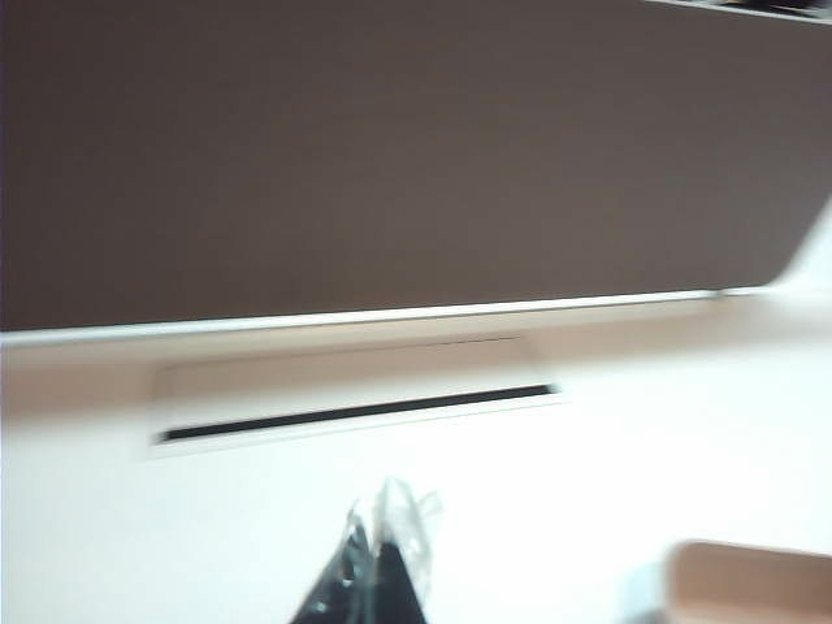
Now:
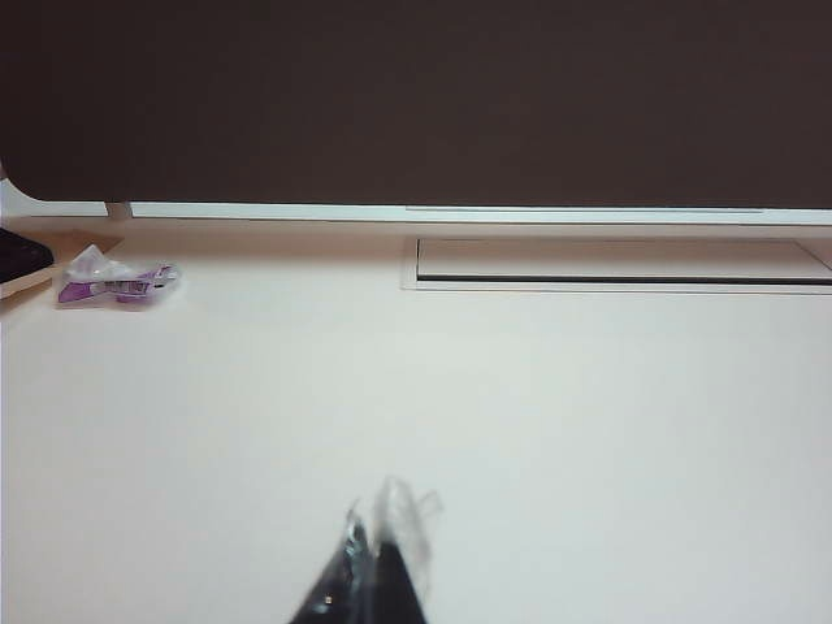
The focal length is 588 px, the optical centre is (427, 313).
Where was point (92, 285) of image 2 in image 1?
out of view
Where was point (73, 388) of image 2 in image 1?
out of view
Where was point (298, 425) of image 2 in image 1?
out of view
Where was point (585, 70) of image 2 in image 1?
[334, 206]
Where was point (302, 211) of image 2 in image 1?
[26, 337]
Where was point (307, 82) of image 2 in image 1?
[10, 222]
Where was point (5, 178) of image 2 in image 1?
out of view
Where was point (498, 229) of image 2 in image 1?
[262, 340]
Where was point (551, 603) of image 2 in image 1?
out of view
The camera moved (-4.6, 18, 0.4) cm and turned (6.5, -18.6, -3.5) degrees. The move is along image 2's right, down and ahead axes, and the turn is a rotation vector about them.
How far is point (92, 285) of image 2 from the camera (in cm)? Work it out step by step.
Match in image 1: out of view, so can't triangulate
Depth by eye ≈ 47.3 cm
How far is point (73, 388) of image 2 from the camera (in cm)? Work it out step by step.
Match in image 1: out of view, so can't triangulate
Depth by eye ≈ 37.8 cm
